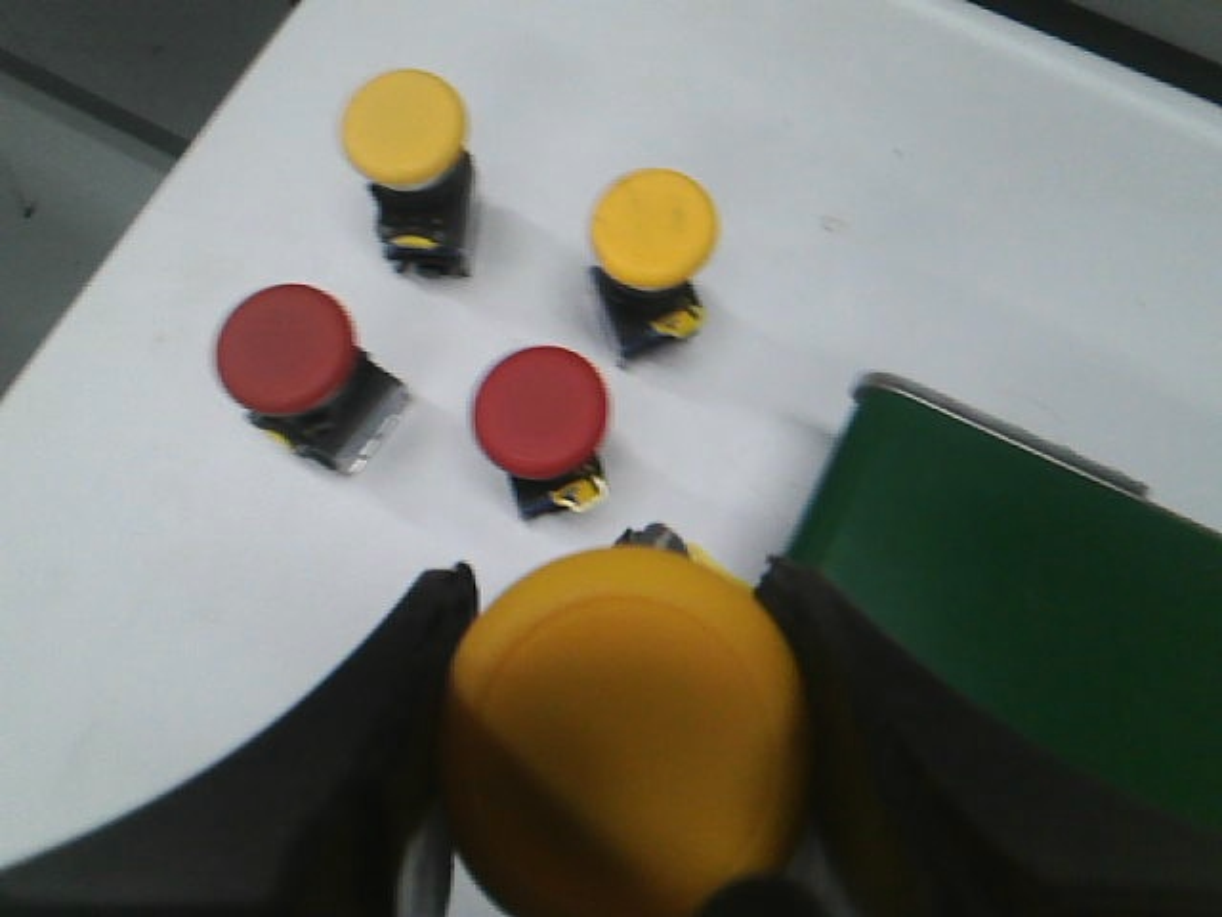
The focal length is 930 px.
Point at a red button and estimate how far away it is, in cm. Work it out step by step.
Pixel: (287, 344)
Opposite edges: (216, 349), (356, 349)
Size in the image = 356 - 216 = 140 px
True size ~ 3.7 cm
Distance = focal length * true size / size in the image = 930 * 3.7 / 140 = 24.6 cm
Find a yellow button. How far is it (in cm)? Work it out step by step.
Pixel: (405, 119)
Opposite edges: (342, 127), (464, 127)
Size in the image = 464 - 342 = 122 px
True size ~ 3.6 cm
Distance = focal length * true size / size in the image = 930 * 3.6 / 122 = 27.4 cm
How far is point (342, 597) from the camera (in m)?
0.313
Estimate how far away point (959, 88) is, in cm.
37.1
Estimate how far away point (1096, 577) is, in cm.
25.0
